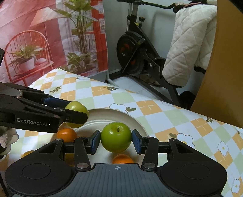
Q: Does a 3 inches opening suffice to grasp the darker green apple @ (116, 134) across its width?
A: Yes
